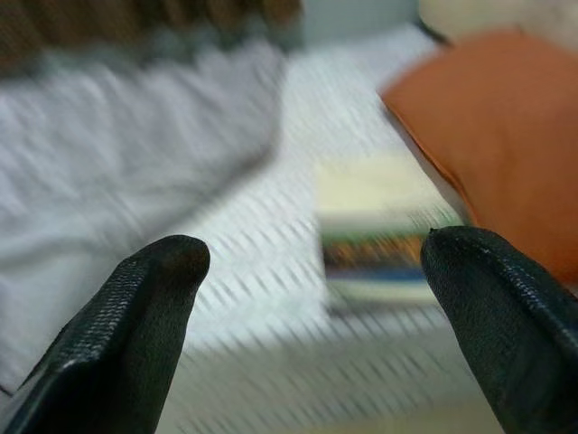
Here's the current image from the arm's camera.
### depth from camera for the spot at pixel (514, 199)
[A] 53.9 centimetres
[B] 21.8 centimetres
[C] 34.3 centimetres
C

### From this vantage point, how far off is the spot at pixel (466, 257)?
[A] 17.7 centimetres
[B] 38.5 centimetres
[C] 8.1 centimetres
C

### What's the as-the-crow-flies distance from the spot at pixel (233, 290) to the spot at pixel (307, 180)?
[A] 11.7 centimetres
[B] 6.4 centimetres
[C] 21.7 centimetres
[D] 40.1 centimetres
C

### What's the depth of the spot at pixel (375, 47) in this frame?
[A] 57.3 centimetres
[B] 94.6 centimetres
B

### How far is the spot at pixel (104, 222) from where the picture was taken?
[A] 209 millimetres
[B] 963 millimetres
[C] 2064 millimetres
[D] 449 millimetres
D

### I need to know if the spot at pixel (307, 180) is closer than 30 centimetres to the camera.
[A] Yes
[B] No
B

